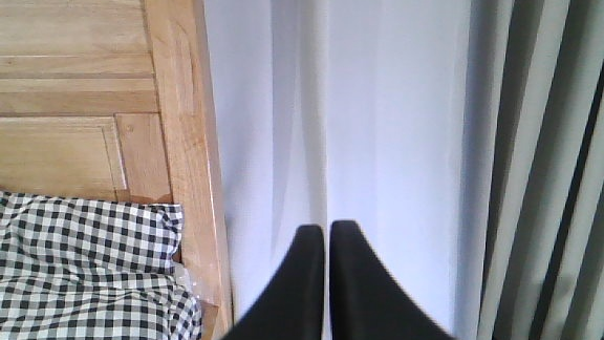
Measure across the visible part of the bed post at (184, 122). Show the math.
Physical span ≈ 7.1 cm
Endpoints: (162, 125), (213, 119)
Span in pixels = √((213 - 162)² + (125 - 119)²) = 51 px
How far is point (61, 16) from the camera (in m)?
0.682
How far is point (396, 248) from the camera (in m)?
0.908
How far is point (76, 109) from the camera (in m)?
0.733
